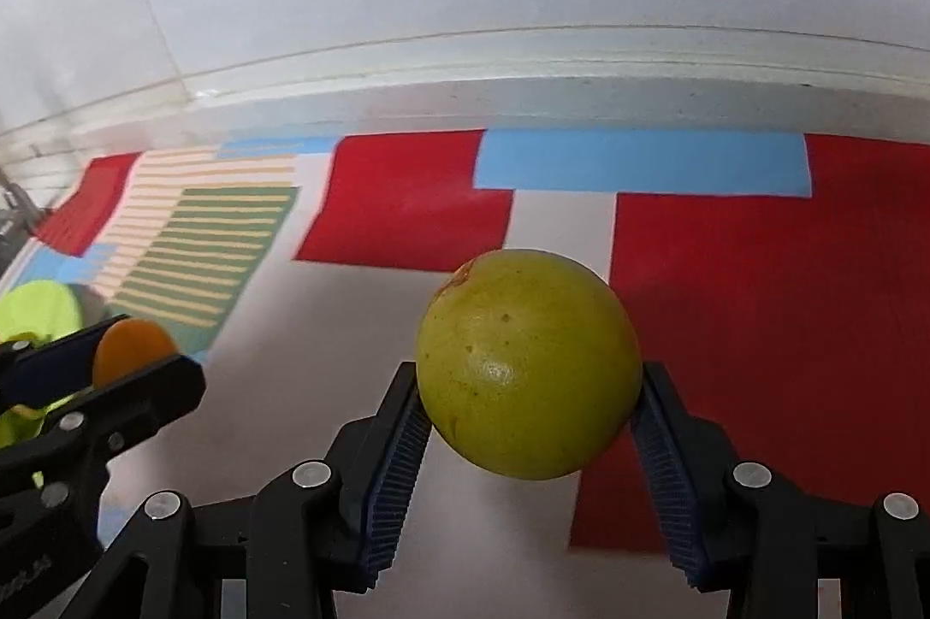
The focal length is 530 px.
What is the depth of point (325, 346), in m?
0.20
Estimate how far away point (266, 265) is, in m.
0.24
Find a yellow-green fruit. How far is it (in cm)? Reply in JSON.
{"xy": [530, 359], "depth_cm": 8.8}
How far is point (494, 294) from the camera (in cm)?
9.5
